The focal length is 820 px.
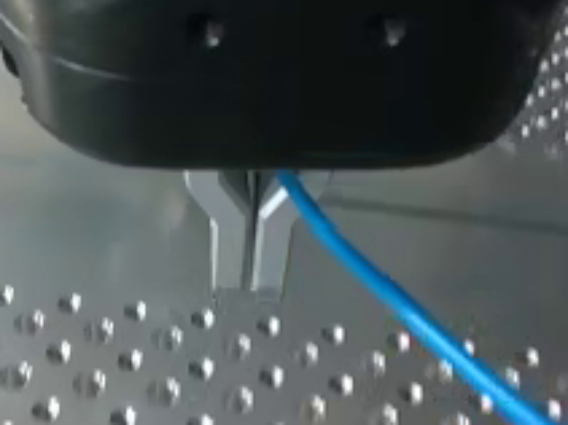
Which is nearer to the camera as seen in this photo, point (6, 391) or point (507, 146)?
point (6, 391)

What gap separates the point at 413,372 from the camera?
24.3cm

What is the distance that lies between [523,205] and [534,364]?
3.48 inches

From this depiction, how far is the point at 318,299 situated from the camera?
260 millimetres

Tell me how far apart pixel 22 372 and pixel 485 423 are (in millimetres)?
128

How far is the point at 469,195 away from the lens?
1.074 ft

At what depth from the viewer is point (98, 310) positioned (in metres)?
0.24

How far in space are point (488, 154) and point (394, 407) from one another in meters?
0.16

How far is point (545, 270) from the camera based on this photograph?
0.972 feet

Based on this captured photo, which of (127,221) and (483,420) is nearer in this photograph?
(483,420)

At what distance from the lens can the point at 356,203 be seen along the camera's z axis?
30.8 cm

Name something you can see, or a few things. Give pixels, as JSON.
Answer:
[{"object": "cable", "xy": [442, 351]}]

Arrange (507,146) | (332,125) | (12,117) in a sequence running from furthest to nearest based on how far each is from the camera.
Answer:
(507,146), (12,117), (332,125)

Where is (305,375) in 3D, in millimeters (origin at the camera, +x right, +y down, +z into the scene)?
(6, 46, 233)

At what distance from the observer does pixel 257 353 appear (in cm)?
23.6

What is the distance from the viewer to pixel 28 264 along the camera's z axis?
0.804 feet

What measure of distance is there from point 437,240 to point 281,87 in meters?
0.22

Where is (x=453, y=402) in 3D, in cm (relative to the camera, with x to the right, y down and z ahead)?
(4.7, 5.4, 23.7)
